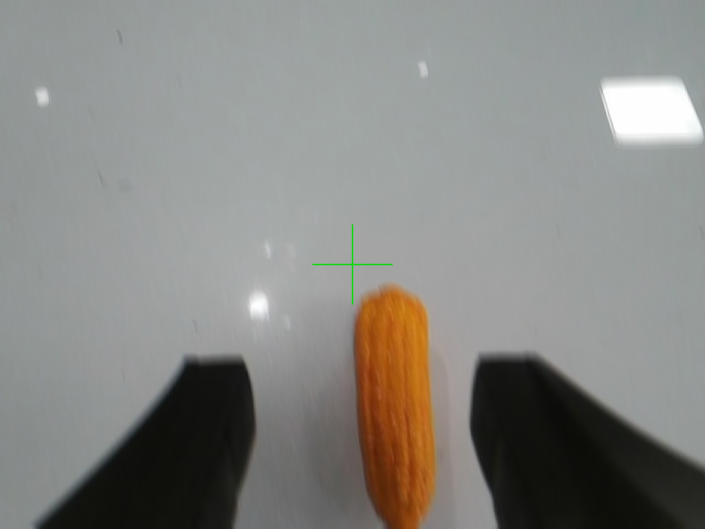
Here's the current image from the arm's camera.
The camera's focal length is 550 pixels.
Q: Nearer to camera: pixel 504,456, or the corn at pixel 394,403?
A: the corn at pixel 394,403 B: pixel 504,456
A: B
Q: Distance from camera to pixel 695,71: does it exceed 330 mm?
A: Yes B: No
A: A
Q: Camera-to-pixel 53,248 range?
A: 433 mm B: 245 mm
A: A
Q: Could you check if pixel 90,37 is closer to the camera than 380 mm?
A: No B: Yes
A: A
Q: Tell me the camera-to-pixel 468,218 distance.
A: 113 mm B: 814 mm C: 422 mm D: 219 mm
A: C
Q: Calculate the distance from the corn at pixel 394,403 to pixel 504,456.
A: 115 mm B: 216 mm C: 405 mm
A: B
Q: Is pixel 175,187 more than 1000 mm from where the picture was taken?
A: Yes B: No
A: B
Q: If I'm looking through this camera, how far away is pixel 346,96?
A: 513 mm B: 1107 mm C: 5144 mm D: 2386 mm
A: A
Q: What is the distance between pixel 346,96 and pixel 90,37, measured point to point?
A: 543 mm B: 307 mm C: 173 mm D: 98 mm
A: B
